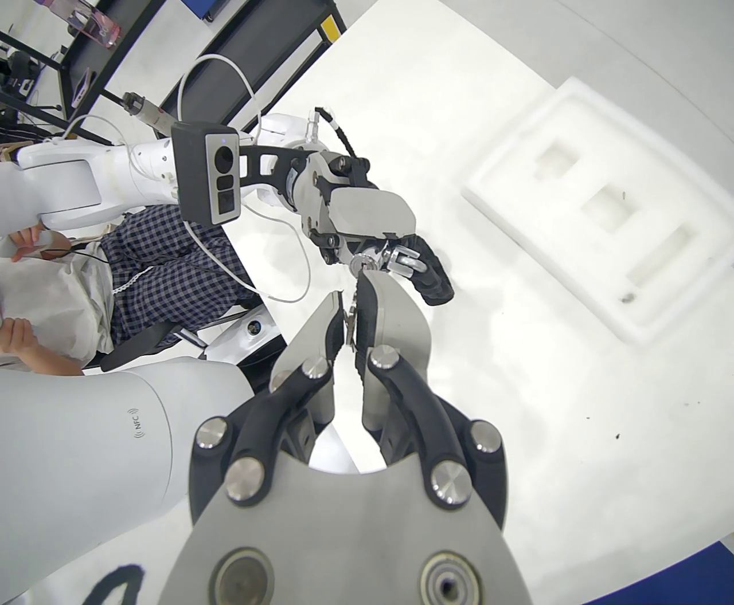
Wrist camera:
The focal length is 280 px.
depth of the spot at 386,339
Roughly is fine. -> I'd say 10 cm.
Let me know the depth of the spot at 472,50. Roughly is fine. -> Approximately 43 cm.
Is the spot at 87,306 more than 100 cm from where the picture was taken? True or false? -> False.
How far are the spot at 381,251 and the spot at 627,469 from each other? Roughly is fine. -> About 46 cm, straight-line.
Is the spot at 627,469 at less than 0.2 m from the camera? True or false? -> False.
